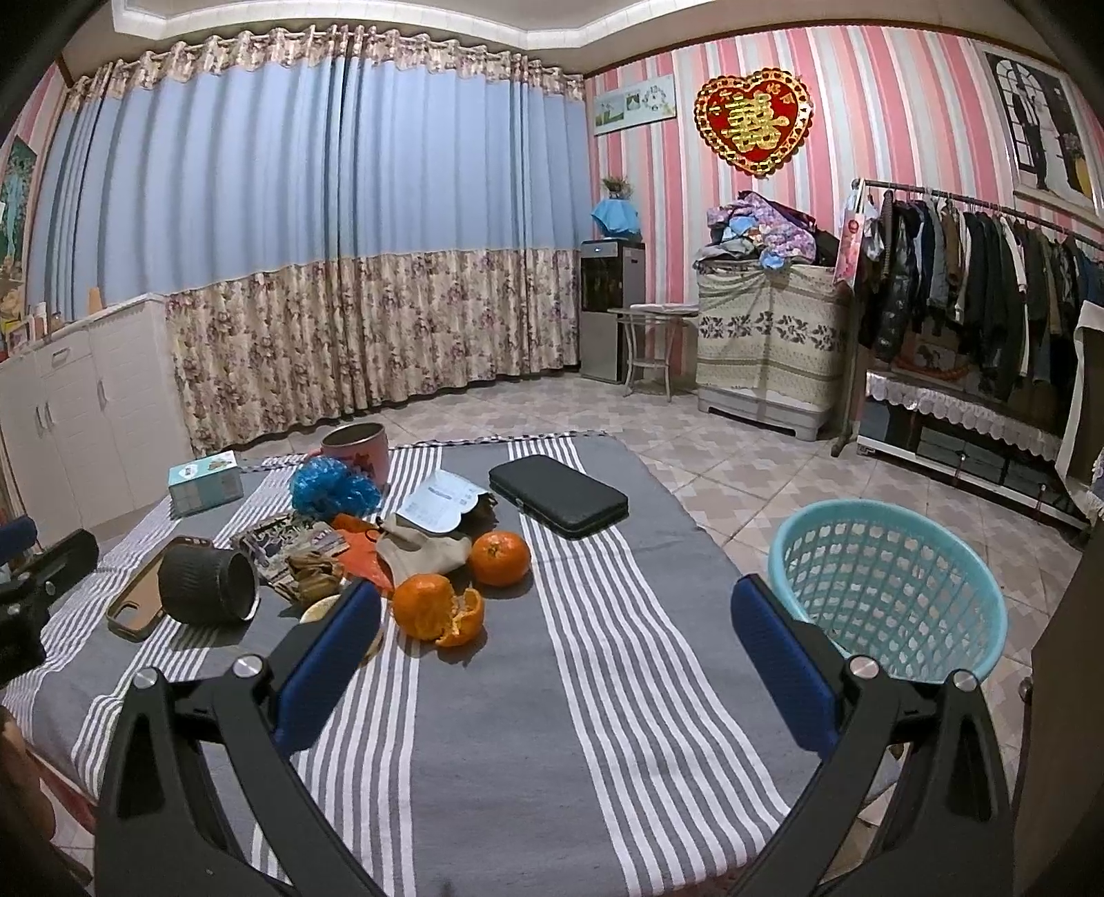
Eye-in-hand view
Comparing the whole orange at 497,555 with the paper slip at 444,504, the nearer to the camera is the whole orange.
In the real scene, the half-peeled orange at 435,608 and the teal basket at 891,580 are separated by 46 cm, point to point.
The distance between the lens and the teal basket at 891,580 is 35 cm.
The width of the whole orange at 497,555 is 5 cm.
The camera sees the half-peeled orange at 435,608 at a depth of 26 cm.
